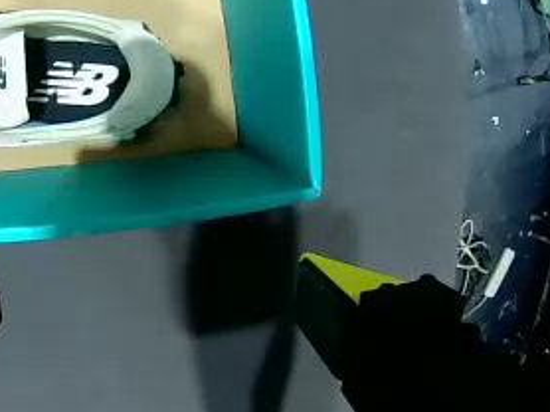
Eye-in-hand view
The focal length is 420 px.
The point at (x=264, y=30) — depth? 24.1 cm.
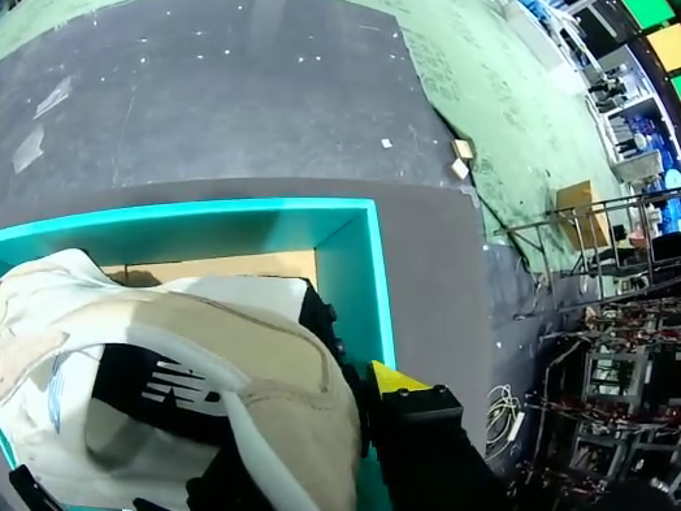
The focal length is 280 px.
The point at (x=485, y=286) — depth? 39.9 cm.
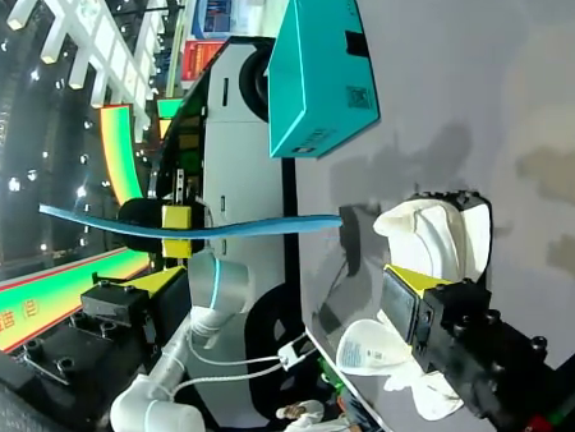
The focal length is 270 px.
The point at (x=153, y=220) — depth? 29.9 cm.
